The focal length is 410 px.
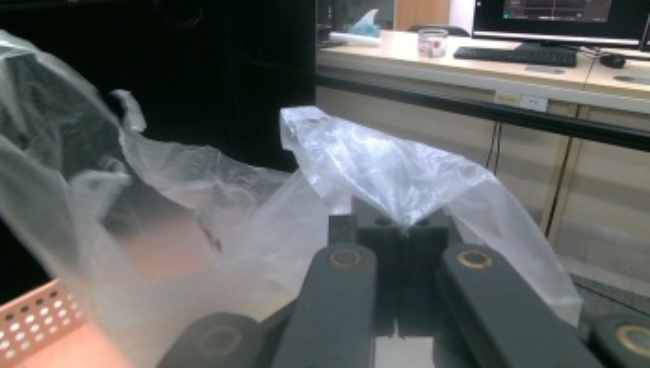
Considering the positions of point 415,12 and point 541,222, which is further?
point 415,12

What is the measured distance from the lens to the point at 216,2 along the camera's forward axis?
3.470 feet

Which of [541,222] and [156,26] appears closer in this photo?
[156,26]

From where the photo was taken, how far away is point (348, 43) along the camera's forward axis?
1.86 m

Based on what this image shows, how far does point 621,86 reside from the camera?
1.15 meters

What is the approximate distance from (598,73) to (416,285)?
4.986ft

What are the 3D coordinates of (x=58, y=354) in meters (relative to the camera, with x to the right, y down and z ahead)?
(-0.334, 0.214, 0.534)

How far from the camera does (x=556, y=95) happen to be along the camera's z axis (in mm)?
1246

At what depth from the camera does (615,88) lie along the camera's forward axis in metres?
1.16

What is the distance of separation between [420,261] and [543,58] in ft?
5.27

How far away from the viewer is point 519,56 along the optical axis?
4.725ft

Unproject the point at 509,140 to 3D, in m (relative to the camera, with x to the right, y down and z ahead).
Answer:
(0.670, -0.158, 1.416)

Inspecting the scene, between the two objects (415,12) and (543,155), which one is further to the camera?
(415,12)

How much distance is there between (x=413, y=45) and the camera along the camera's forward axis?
5.649 feet

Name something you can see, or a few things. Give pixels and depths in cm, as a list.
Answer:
- desk [552, 67]: 133.8 cm

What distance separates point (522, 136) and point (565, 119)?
47.0cm

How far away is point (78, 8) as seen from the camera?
3.016ft

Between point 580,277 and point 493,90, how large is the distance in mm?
802
